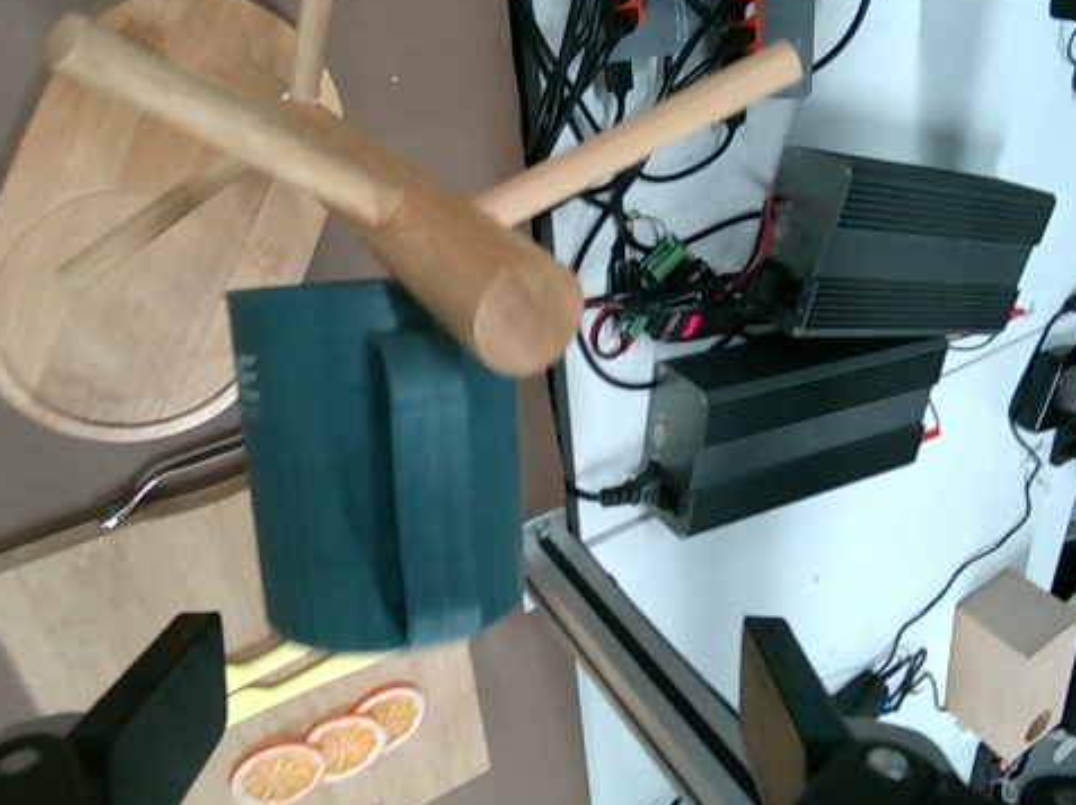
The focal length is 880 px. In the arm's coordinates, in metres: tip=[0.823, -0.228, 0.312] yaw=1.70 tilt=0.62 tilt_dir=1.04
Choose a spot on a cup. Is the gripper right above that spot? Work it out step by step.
Cup: at (373, 463)
Going straight down, the gripper lands at: (392, 534)
Error right in the picture: about 0.003 m
Error up in the picture: about 0.009 m
Picture right, in the arm's axes = (cos(yaw), sin(yaw)) = (cos(1.70), sin(1.70)) = (-0.129, 0.992)
Picture up, in the arm's axes = (-sin(yaw), cos(yaw)) = (-0.992, -0.129)
Move = error right * picture right + error up * picture up = 0.003 * (-0.129, 0.992) + 0.009 * (-0.992, -0.129) = (-0.009, 0.002) m
New position = tip + move = (0.823, -0.228) + (-0.009, 0.002) = (0.814, -0.226) m
Length of the move = sqrt((-0.009)^2 + 0.002^2) = 0.009 m
Lined up (within 0.02 m)? 0.009 < 0.02, so yes
